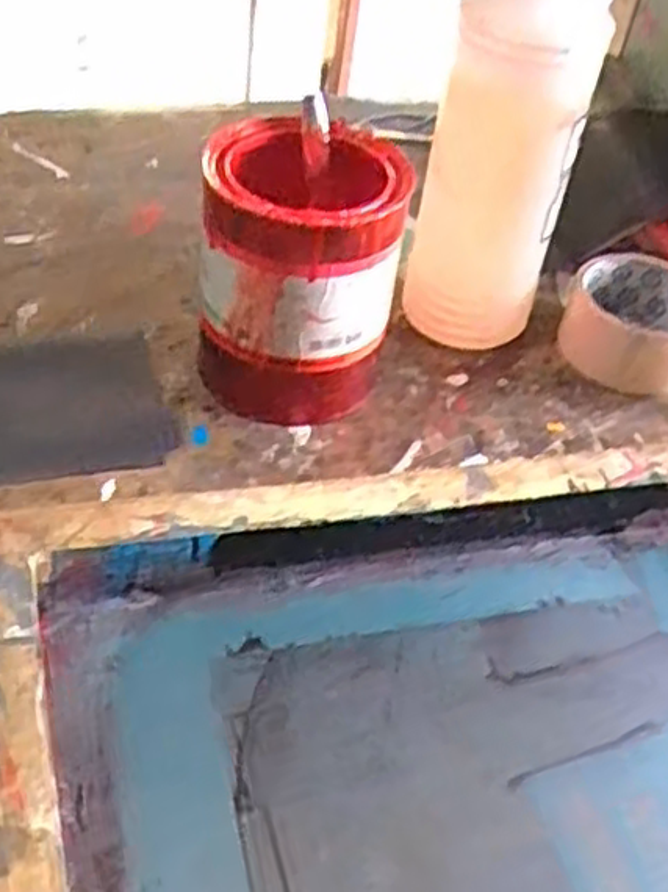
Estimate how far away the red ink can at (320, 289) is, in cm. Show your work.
Edge pixels: (297, 116), (297, 425)
True span ≈ 17.0 cm
Span in the image = 425 - 116 = 309 px
Focal length ≈ 1010 px
Distance from the camera = focal length × true span / span in the image = 1010 × 17.0 / 309 = 55.6 cm
